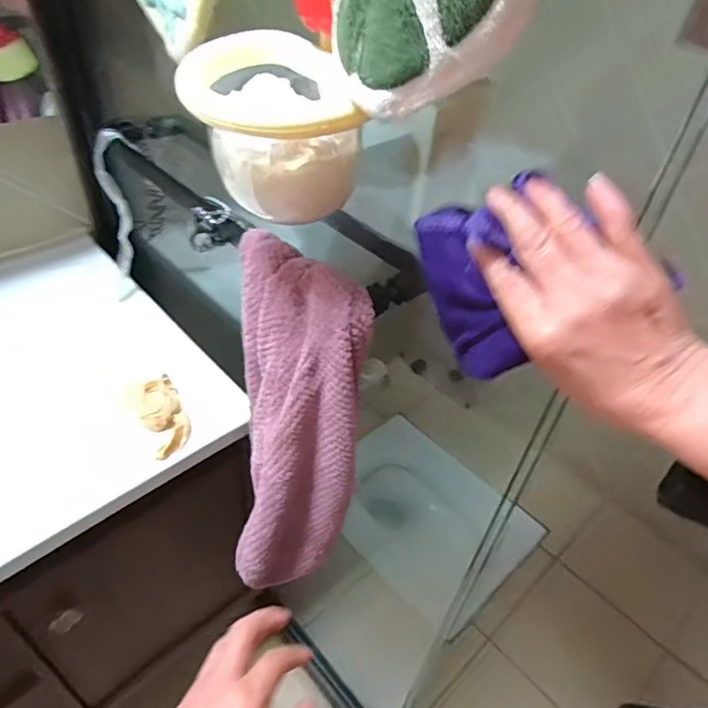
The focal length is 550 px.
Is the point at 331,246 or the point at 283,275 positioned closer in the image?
the point at 283,275

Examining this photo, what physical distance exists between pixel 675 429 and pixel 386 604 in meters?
1.359

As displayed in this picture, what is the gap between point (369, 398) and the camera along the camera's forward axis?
1.819m

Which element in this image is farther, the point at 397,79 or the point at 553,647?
the point at 553,647

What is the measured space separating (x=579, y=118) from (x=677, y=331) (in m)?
1.101

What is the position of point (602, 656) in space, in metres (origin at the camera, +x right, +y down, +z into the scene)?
(0.572, 0.698, 1.268)

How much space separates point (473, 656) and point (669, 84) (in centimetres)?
129.2

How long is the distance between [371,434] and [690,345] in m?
1.473

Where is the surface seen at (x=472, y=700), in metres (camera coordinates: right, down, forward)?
(0.269, 0.786, 1.246)

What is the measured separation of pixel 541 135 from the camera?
1280 millimetres

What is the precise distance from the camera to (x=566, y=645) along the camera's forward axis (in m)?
1.285

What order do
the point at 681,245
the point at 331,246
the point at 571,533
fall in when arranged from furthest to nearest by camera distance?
the point at 571,533
the point at 681,245
the point at 331,246

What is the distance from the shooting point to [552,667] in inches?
49.20

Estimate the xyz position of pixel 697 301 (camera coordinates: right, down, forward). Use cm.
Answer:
(75.4, -11.5, 120.5)

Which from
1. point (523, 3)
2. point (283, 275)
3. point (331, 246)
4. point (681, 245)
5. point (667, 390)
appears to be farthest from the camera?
point (681, 245)

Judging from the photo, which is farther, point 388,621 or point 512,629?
point 388,621

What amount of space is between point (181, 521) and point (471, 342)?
0.944 m

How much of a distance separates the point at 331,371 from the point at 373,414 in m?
1.376

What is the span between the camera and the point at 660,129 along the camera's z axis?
112.2 cm

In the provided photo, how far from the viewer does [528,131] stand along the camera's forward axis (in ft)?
4.256

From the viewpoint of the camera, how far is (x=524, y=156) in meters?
1.333

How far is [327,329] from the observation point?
1.469 feet

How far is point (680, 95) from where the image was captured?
106.7 centimetres
